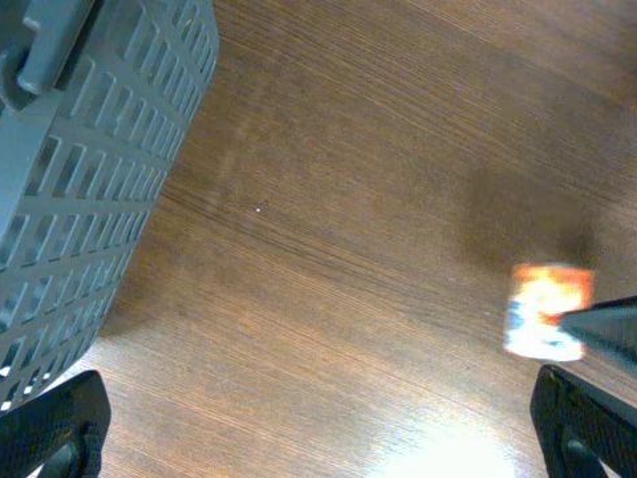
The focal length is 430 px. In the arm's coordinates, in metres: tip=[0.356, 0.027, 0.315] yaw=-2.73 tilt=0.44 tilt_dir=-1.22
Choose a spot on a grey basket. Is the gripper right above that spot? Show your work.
Grey basket: at (17, 243)
Where the gripper would land: (312, 270)
Gap right in the picture ~ -0.136 m
Gap up in the picture ~ 0.029 m
Picture right, in the arm's axes = (cos(yaw), sin(yaw)) = (cos(-2.73), sin(-2.73)) = (-0.916, -0.400)
Picture up, in the arm's axes = (-sin(yaw), cos(yaw)) = (0.400, -0.916)
Move = gap right * picture right + gap up * picture up = -0.136 * (-0.916, -0.400) + 0.029 * (0.400, -0.916) = (0.136, 0.028) m
Target = tip + move = (0.356, 0.027) + (0.136, 0.028) = (0.492, 0.055) m
Distance to move = sqrt(0.136**2 + 0.028**2) = 0.139 m
Lined up (within 0.02 m)? 0.139 >= 0.02, so no
